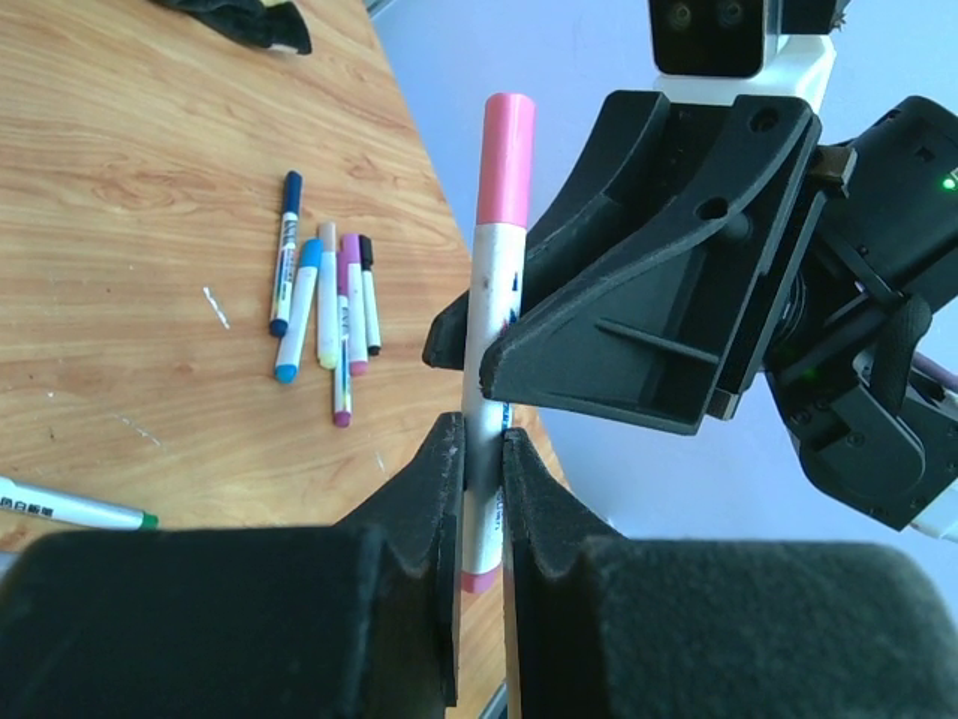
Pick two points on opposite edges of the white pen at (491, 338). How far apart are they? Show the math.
Actual size ≈ 12.0 cm
Opposite edges: (472, 592), (511, 93)
Apparent size = √((511 − 472)² + (592 − 93)²) = 501 px
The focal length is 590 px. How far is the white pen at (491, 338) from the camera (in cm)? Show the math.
Distance = focal length × actual size / apparent size = 590 × 12.0 / 501 = 14.1 cm
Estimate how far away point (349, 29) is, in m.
0.629
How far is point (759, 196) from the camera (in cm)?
16.8
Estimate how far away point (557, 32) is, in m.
0.667
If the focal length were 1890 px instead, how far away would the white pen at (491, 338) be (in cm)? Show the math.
Distance = focal length × actual size / apparent size = 1890 × 12.0 / 501 = 45.3 cm
